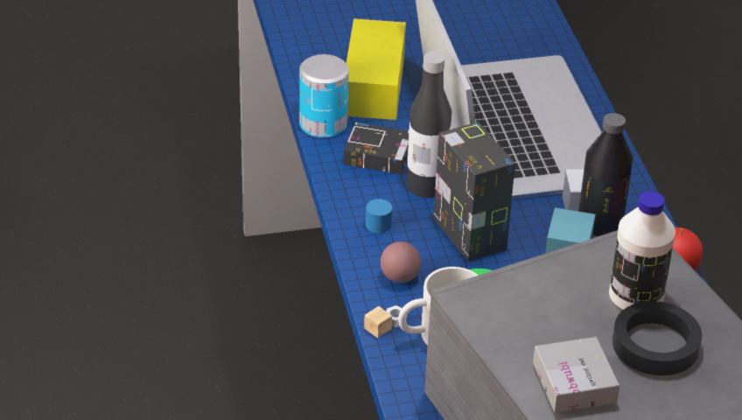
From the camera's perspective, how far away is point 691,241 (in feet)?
8.249

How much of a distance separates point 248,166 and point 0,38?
2.996ft

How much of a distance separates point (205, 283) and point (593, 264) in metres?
1.310

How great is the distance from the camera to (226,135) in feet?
12.544

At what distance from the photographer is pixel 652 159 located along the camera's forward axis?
12.458 ft

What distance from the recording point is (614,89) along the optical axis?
13.084 feet

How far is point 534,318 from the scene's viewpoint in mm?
2218

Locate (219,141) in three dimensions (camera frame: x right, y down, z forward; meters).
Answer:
(-0.319, -0.145, 3.806)

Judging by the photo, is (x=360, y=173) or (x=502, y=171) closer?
(x=502, y=171)

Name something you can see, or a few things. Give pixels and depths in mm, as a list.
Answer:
- cylinder (378, 216): 2584 mm
- laptop (517, 108): 2825 mm

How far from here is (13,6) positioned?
4.179 metres

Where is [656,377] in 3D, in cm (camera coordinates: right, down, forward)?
(33.9, 19.9, 214.5)

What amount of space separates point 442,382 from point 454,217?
1.115 feet

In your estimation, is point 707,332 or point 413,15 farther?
point 413,15

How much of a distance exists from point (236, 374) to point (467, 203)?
90.8 cm

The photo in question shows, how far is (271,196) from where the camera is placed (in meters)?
3.521

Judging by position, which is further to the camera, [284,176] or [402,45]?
[284,176]

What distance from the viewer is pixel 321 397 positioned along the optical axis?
3235 millimetres
